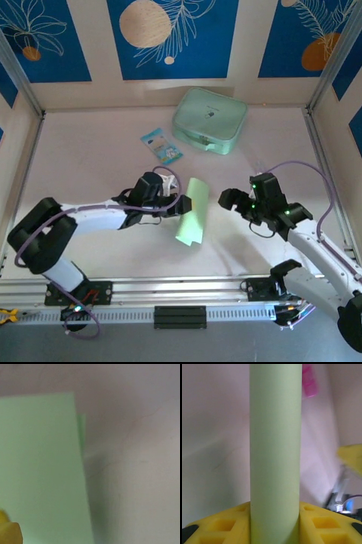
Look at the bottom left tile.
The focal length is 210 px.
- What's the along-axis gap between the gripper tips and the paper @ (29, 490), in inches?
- 2.6 inches from the fingertips.
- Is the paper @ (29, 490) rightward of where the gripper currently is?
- no
